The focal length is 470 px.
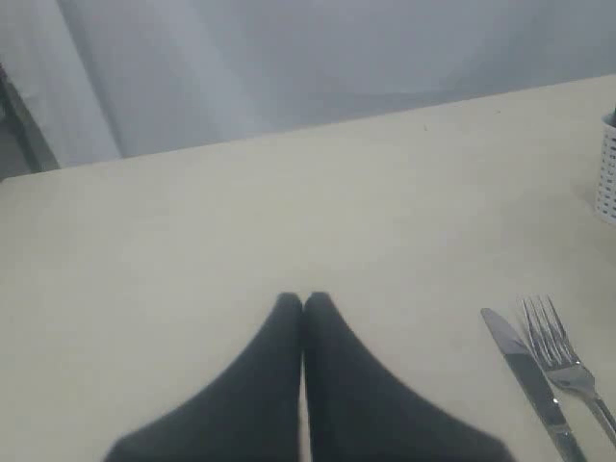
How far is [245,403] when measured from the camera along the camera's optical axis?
67mm

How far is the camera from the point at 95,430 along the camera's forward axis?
0.315m

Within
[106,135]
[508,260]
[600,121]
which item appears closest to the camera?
[508,260]

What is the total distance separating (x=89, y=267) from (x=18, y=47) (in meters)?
0.414

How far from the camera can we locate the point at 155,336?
1.232 feet

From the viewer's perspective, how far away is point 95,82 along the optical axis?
2.465 ft

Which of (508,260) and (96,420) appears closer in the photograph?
(96,420)

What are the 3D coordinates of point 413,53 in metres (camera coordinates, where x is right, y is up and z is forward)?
(0.175, 0.256, 0.779)

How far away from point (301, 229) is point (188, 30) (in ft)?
1.405

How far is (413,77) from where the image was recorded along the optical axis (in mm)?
803

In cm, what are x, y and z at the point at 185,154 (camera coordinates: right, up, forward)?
(-16.9, 7.7, 66.1)

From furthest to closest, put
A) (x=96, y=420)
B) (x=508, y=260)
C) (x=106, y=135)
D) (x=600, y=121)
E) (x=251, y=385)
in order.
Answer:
(x=106, y=135) > (x=600, y=121) > (x=508, y=260) > (x=96, y=420) > (x=251, y=385)

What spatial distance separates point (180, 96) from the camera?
77.9 cm

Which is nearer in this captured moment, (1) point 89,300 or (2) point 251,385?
(2) point 251,385

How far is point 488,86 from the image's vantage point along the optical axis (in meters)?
0.820

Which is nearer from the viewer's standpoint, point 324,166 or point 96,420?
point 96,420

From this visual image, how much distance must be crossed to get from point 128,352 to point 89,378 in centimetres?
3.1

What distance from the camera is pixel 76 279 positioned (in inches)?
17.81

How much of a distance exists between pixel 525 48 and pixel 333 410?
0.859 metres

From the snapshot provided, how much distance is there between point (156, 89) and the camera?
76.9 cm

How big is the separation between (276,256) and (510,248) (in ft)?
0.667

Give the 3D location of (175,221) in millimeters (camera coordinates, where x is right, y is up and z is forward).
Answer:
(-141, -13, 512)

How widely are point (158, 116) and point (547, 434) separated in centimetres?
71.1
